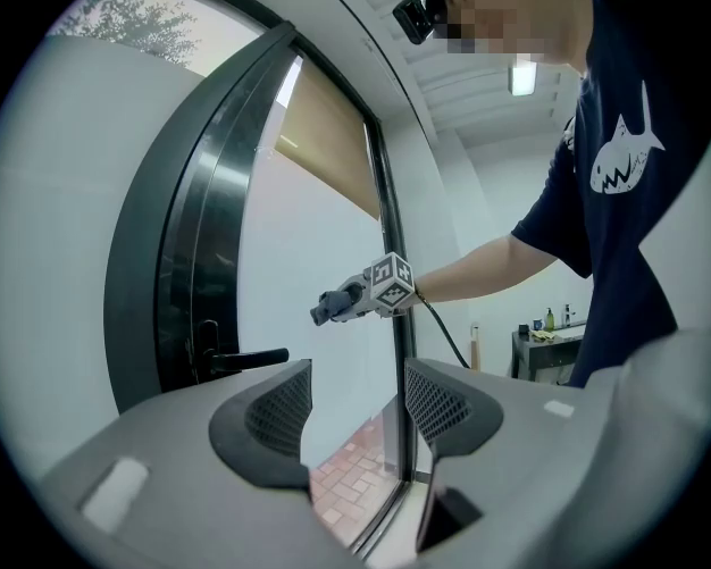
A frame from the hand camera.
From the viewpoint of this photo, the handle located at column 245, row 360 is 0.21m away.
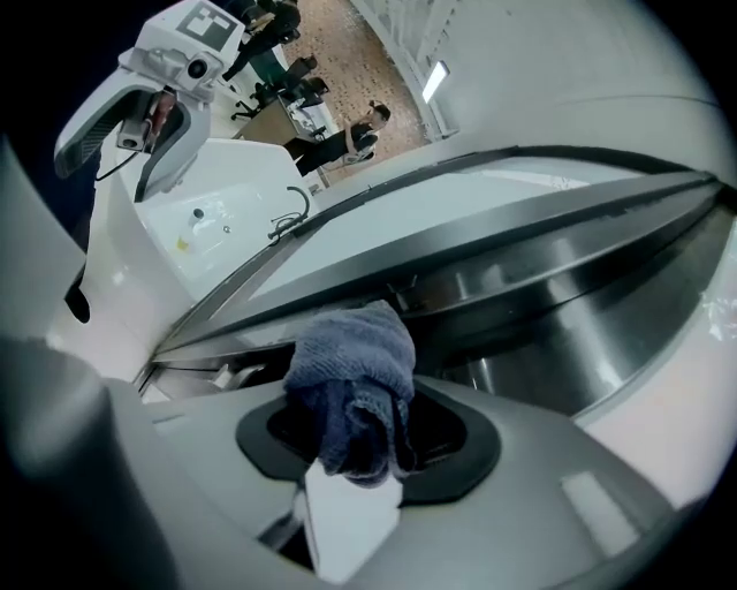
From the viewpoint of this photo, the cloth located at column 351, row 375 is 0.07m away.
